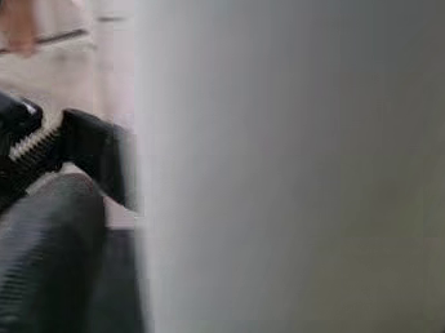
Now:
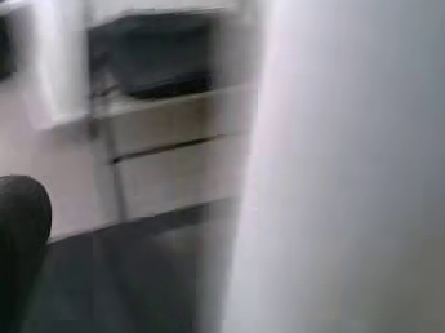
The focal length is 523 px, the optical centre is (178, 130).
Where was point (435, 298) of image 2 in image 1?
out of view
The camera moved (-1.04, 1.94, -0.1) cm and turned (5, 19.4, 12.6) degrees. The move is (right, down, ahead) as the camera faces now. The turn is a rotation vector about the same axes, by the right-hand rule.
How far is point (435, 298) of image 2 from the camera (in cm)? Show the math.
Match in image 1: out of view, so can't triangulate
Depth by eye ≈ 5.5 cm
